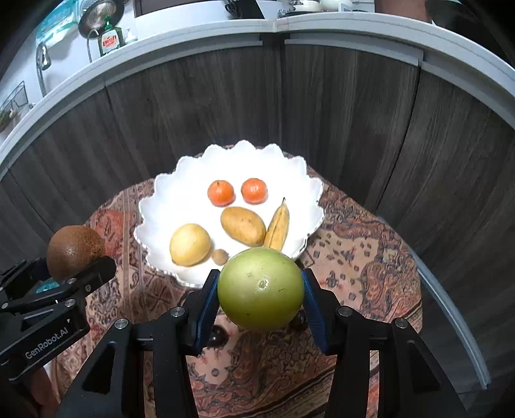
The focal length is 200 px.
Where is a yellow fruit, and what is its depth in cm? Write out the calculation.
Pixel: (190, 244)
Opposite edges: (183, 225), (196, 264)
Span in pixels = sqrt((196 - 183)^2 + (264 - 225)^2) = 41 px
Real span: about 5.5 cm
Distance = focal length * real span / span in pixels = 200 * 5.5 / 41 = 26.8 cm
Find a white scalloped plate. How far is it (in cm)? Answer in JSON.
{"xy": [180, 179], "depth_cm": 34.9}
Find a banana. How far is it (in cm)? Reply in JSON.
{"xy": [277, 228], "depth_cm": 26.9}
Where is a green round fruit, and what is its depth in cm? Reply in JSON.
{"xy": [260, 287], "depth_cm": 8.5}
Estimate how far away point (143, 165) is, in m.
0.457
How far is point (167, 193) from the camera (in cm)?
32.8
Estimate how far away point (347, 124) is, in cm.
33.8
